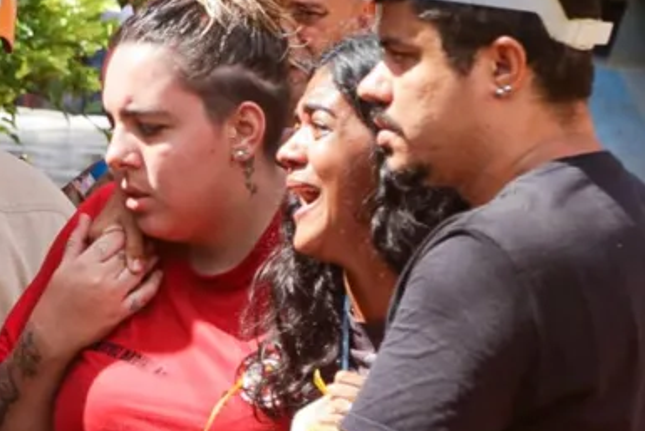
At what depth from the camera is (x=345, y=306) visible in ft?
17.3

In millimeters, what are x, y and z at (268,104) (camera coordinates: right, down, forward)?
(-77, -159, 5861)

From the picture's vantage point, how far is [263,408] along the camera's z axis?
533 centimetres

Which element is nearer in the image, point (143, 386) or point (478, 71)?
point (478, 71)

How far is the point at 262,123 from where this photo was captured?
19.2ft

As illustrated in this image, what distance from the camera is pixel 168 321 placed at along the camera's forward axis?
18.6 ft

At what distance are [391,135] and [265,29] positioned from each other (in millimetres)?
1279

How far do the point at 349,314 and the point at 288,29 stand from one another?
34.2 inches

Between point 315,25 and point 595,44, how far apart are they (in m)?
3.10

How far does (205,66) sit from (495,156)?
4.18ft

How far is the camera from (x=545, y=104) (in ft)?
15.0

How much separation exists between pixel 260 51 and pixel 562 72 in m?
1.34

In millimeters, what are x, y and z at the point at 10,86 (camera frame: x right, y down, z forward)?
(-814, -337, 10661)

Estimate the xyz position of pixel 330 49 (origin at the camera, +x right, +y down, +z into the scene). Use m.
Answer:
(0.01, -0.22, 5.42)

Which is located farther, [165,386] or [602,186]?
[165,386]

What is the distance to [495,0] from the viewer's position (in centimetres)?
455

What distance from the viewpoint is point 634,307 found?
4372 mm

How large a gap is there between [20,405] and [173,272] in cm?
29

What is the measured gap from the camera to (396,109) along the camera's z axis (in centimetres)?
464

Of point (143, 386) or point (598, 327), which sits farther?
point (143, 386)

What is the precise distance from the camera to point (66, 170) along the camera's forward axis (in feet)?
40.7
